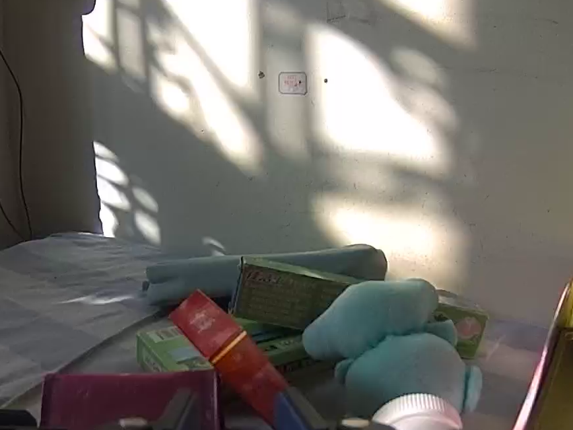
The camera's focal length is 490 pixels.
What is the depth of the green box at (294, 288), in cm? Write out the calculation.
True span ≈ 4.4 cm
Edge pixels: (287, 327), (299, 267)
Span in the image = sqrt((299 - 287)^2 + (327 - 267)^2) = 61 px
Depth = focal length * true span / span in the image = 490 * 4.4 / 61 = 35.3 cm
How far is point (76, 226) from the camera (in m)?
0.772
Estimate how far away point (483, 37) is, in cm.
36.6
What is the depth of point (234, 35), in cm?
50.6
